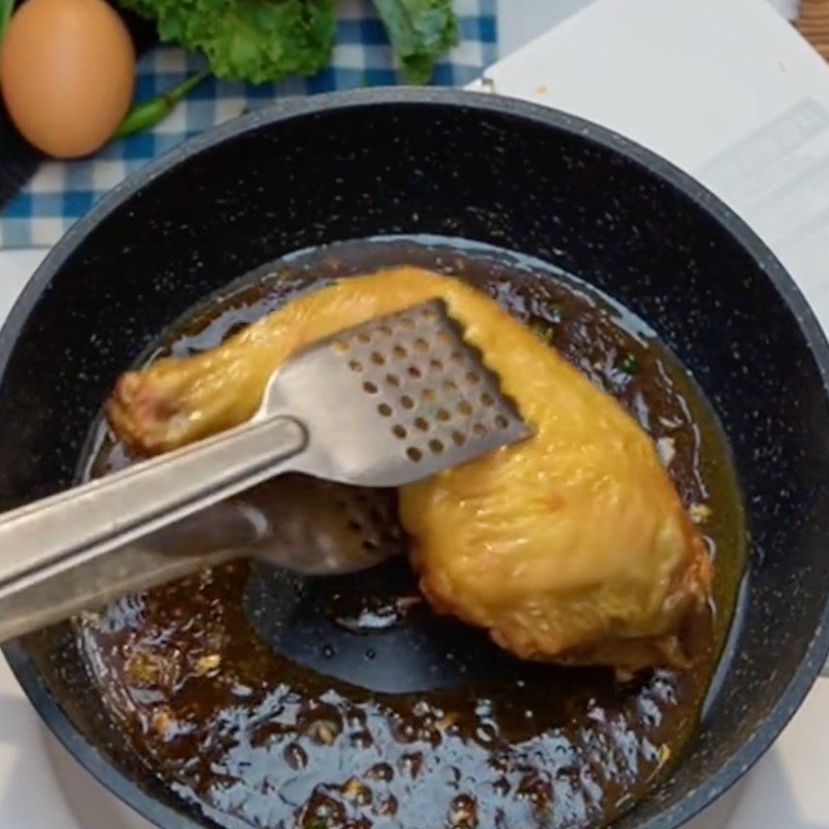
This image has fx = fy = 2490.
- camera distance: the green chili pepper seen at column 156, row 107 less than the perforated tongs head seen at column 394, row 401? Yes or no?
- No
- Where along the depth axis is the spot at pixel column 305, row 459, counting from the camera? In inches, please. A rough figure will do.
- 27 in, roughly.
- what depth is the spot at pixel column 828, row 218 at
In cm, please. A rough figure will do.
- I'd estimate 84 cm.
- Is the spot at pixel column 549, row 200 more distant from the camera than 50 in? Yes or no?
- No
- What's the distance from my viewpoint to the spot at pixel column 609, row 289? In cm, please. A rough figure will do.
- It's roughly 81 cm from the lens.
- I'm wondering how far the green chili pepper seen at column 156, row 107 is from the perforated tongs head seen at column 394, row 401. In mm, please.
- 236 mm or so.
